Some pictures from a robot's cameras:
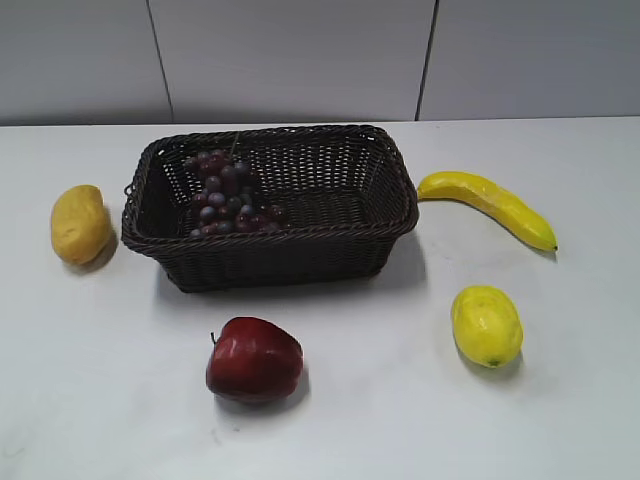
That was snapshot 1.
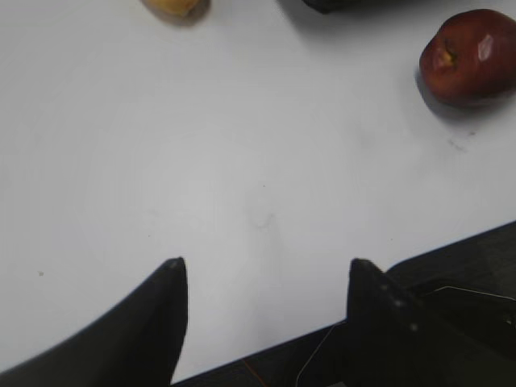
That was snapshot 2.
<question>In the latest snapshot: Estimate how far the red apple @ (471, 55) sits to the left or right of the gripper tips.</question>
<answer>145 millimetres to the right.</answer>
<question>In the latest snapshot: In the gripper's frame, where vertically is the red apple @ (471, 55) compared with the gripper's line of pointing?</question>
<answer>54 millimetres up.</answer>
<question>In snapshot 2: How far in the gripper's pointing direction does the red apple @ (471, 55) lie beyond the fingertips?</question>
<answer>192 millimetres.</answer>
